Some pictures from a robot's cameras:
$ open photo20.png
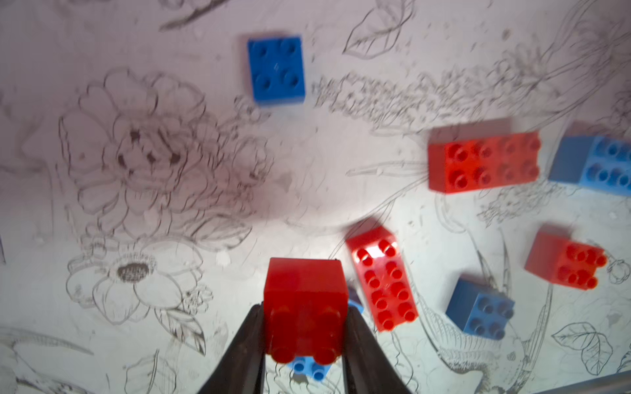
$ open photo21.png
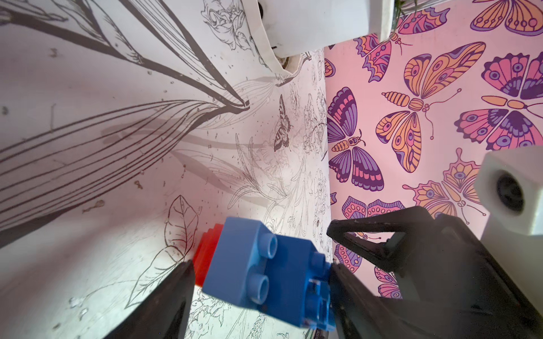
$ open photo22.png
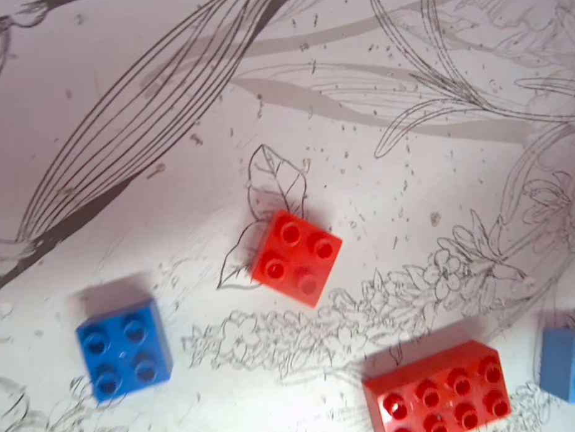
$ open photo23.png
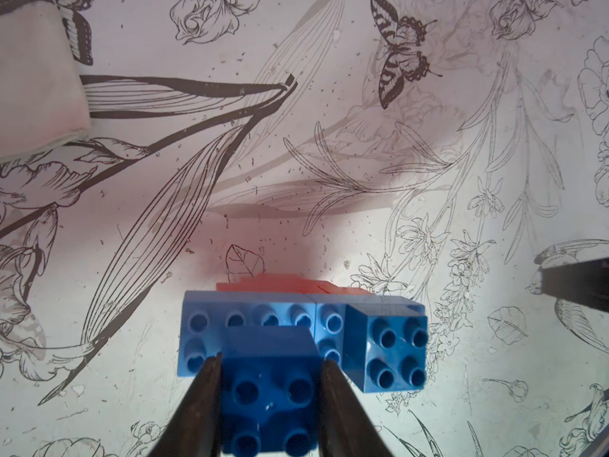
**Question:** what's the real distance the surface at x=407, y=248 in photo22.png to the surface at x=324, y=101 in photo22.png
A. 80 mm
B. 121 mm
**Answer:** A.

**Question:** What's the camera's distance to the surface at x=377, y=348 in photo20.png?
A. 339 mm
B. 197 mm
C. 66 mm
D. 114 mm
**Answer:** C.

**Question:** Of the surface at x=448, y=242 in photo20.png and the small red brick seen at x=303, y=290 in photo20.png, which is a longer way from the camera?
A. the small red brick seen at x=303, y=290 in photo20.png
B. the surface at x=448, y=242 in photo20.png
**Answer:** B.

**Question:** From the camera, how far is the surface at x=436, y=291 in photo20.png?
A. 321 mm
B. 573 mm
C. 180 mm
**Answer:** C.

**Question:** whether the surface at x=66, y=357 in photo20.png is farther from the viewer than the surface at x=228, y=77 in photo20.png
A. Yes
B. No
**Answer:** A.

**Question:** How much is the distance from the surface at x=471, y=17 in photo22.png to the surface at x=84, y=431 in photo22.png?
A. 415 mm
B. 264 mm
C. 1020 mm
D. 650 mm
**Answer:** B.

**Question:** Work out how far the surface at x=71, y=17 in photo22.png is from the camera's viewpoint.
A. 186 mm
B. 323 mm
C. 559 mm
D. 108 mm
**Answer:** A.

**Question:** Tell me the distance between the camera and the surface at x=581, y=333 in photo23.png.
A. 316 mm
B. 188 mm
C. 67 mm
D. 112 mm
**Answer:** A.

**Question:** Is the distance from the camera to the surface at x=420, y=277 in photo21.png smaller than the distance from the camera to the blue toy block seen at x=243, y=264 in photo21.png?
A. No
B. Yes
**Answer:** A.

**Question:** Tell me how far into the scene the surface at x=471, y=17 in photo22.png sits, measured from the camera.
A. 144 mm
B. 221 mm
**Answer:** B.

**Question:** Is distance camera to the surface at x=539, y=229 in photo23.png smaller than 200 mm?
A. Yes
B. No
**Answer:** B.

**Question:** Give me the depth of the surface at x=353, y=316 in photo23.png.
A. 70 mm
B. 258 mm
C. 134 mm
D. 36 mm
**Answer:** C.

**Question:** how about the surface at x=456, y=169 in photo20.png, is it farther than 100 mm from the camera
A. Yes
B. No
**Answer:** A.

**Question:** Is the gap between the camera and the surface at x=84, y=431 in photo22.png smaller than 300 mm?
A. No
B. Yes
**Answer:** B.

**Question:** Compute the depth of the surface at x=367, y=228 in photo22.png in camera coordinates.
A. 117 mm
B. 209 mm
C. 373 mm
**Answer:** B.

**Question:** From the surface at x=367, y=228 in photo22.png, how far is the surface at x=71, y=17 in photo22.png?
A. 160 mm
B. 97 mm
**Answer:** A.

